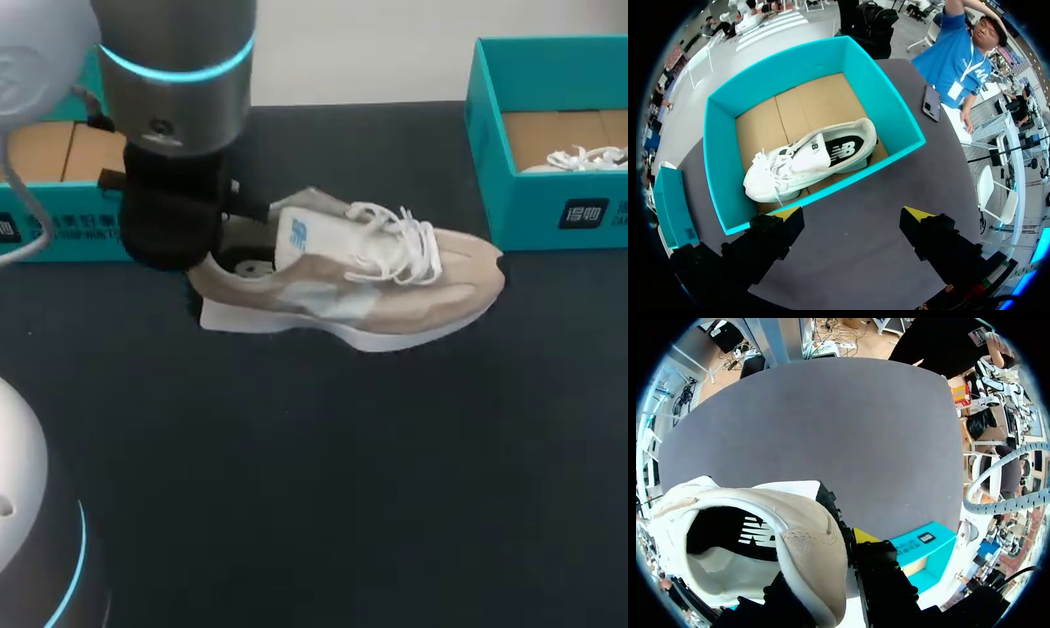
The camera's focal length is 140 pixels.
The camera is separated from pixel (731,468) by 31.8 cm.
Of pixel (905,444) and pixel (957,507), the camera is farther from pixel (957,507).
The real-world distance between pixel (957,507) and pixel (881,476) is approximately 49.1 cm.
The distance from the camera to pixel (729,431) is 30.0 cm.
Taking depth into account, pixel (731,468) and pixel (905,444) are 54.5 cm apart.
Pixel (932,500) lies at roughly 44.0 cm from the camera.
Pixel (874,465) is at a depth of 38.5 cm.
